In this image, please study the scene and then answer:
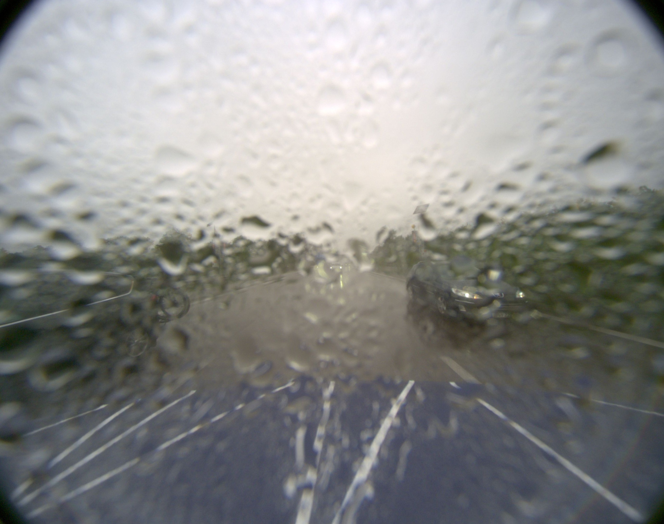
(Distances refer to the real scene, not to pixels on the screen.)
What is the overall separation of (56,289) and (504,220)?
2088 inches

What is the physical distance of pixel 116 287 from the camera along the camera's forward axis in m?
3.76

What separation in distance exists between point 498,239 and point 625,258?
42.2 meters

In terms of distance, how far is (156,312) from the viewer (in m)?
4.83

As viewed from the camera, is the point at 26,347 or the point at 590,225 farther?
the point at 590,225

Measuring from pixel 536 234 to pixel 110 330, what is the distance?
4454 cm

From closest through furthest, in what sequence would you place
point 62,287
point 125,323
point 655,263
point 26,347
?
point 26,347
point 62,287
point 125,323
point 655,263

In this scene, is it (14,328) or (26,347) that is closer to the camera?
(26,347)

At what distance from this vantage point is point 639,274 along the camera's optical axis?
510 cm

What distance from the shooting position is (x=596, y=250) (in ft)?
20.8

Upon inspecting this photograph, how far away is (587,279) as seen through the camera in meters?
6.31

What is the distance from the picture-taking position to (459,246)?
55457 mm

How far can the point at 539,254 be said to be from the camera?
26.3 feet

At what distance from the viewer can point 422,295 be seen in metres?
7.62

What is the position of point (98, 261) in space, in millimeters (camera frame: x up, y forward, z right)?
(204, 18160, -18312)

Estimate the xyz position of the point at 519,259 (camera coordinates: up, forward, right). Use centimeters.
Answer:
(18, 842, 672)

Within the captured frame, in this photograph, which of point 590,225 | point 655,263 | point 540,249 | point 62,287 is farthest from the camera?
point 590,225

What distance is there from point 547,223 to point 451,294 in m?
40.1

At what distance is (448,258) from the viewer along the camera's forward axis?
1455 cm

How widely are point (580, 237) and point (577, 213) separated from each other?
1285 inches

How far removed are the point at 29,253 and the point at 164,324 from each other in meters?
105

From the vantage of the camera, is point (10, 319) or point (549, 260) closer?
point (10, 319)

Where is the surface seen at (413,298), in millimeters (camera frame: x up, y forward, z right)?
(-1222, 8416, 2893)
